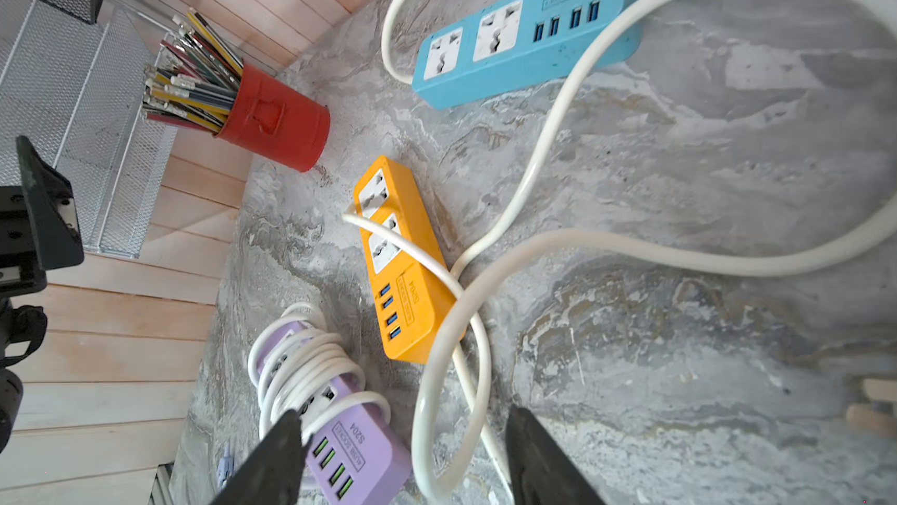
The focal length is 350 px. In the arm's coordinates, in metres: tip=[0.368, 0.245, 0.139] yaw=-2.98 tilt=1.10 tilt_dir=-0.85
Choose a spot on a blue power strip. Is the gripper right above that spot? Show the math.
Blue power strip: at (517, 45)
Spot straight below the gripper: (588, 411)
Gap right in the picture ≈ 0.007 m (measured in the arm's xy plane; from this camera angle, the point appears left of the landing spot)
Gap up in the picture ≈ 0.196 m
Picture right, in the arm's axes = (cos(yaw), sin(yaw)) = (cos(-2.98), sin(-2.98)) = (-0.987, -0.161)
Picture up, in the arm's axes = (-sin(yaw), cos(yaw)) = (0.161, -0.987)
Move = gap right × picture right + gap up × picture up = 0.007 × (-0.987, -0.161) + 0.196 × (0.161, -0.987) = (0.025, -0.195) m
Goal = tip + move = (0.368, 0.245) + (0.025, -0.195) = (0.393, 0.050) m
Length of the move = √(0.025² + (-0.195)²) = 0.197 m
Lined up (within 0.02 m)? 0.197 ≥ 0.02, so no
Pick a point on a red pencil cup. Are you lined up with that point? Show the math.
Red pencil cup: at (277, 124)
Spot straight below the gripper: (588, 411)
Gap right in the picture ≈ -0.275 m
Gap up in the picture ≈ 0.275 m
Picture right, in the arm's axes = (cos(yaw), sin(yaw)) = (cos(-2.98), sin(-2.98)) = (-0.987, -0.161)
Picture up, in the arm's axes = (-sin(yaw), cos(yaw)) = (0.161, -0.987)
Move = gap right × picture right + gap up × picture up = -0.275 × (-0.987, -0.161) + 0.275 × (0.161, -0.987) = (0.316, -0.227) m
Goal = tip + move = (0.368, 0.245) + (0.316, -0.227) = (0.684, 0.018) m
Length of the move = √(0.316² + (-0.227)²) = 0.389 m
Lined up (within 0.02 m)? 0.389 ≥ 0.02, so no
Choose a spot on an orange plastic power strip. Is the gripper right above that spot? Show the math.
Orange plastic power strip: at (413, 297)
Spot straight below the gripper: (588, 411)
Gap right in the picture ≈ -0.084 m
Gap up in the picture ≈ 0.060 m
Picture right, in the arm's axes = (cos(yaw), sin(yaw)) = (cos(-2.98), sin(-2.98)) = (-0.987, -0.161)
Picture up, in the arm's axes = (-sin(yaw), cos(yaw)) = (0.161, -0.987)
Move = gap right × picture right + gap up × picture up = -0.084 × (-0.987, -0.161) + 0.060 × (0.161, -0.987) = (0.093, -0.046) m
Goal = tip + move = (0.368, 0.245) + (0.093, -0.046) = (0.461, 0.199) m
Length of the move = √(0.093² + (-0.046)²) = 0.104 m
Lined up (within 0.02 m)? 0.104 ≥ 0.02, so no
